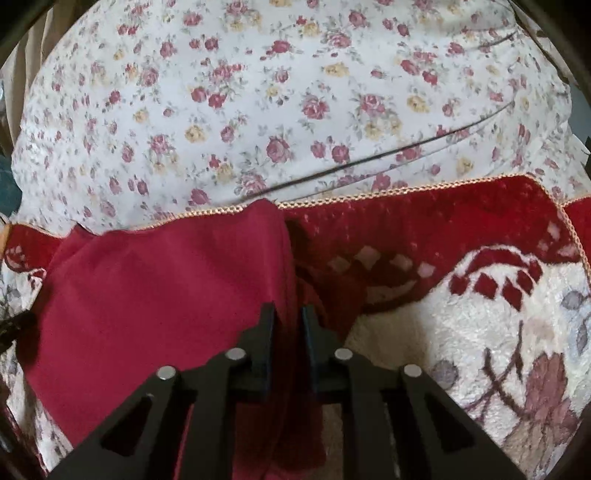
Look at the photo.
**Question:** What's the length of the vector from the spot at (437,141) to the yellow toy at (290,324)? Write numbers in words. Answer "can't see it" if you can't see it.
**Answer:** can't see it

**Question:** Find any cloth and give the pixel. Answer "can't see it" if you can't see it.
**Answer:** (159,288)

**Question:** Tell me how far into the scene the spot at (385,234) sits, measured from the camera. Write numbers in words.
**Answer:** twenty-one centimetres

